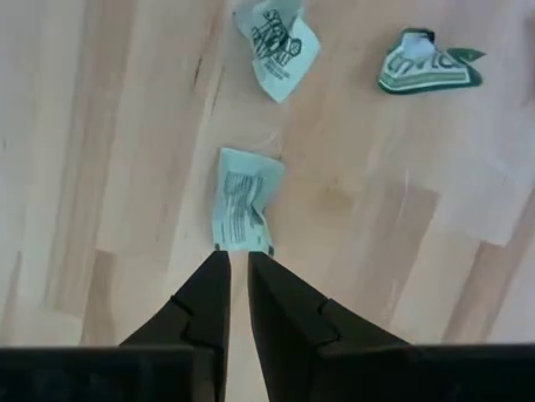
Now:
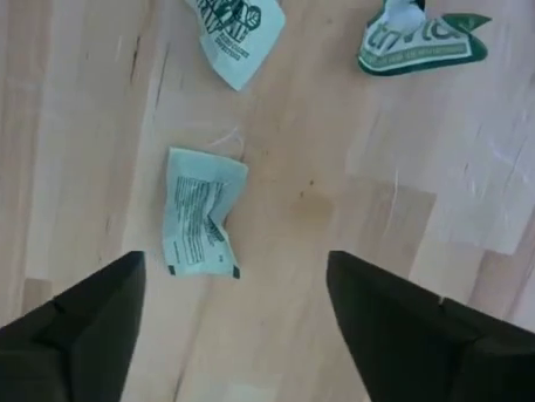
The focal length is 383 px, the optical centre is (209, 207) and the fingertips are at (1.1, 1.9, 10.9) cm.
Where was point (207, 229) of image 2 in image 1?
[249, 214]
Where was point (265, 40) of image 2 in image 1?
[303, 64]
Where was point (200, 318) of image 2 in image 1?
[239, 288]
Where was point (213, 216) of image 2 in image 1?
[255, 204]
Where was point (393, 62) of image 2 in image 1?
[408, 84]
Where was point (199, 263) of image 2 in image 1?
[241, 242]
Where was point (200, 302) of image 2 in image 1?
[240, 275]
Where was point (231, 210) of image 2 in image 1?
[269, 199]
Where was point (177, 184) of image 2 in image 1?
[226, 177]
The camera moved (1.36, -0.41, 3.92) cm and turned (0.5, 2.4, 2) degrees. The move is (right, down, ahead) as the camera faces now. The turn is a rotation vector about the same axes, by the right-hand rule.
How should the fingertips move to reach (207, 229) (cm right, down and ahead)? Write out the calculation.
In image 1: (249, 214)
Lens distortion: small
With the camera's turn undone = (249, 214) rotated by (-0.5, -2.4, -2) degrees = (233, 216)
Parallax in x = 233 - 207 = 26 px
Pixels from centre = 233 - 209 = 24 px
Depth = (focal length × move right - pixels from centre × move ahead) / parallax = (383 × 1.36 - 24 × 3.92) / 26 = (520.88 - 94.08) / 26 = 426.8 / 26 = 16.4 cm
Right of the camera = (x - centre x) × depth / focal length = (207 - 209) × 16.4 / 383 = -0.1 cm
Down from the camera = (y - centre y) × depth / focal length = (229 - 207) × 16.4 / 383 = 0.9 cm
From the fingertips = (right, down, depth) - fingertips = (-0.1, 0.9, 16.4) - (1.1, 1.9, 10.9) = (-1.2, -1.0, 5.5) cm
Would closing now pinch that exact spot? no
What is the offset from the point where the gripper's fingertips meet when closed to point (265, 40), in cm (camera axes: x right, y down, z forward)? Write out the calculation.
In image 1: (303, 64)
Lens distortion: small
With the camera's turn undone = (303, 64) rotated by (-0.5, -2.4, -2) degrees = (281, 66)
Parallax in y = 66 - 40 = 26 px
Pixels from centre = 66 - 207 = -141 px
Depth = (focal length × move down - pixels from centre × move ahead) / parallax = (383 × (-0.41) - (-141) × 3.92) / 26 = (-157.03 - (-552.72)) / 26 = 395.69 / 26 = 15.2 cm
Right of the camera = (x - centre x) × depth / focal length = (265 - 209) × 15.2 / 383 = 2.2 cm
Down from the camera = (y - centre y) × depth / focal length = (40 - 207) × 15.2 / 383 = -6.6 cm
From the fingertips = (right, down, depth) - fingertips = (2.2, -6.6, 15.2) - (1.1, 1.9, 10.9) = (1.1, -8.5, 4.3) cm
Would closing now pinch that exact spot? no
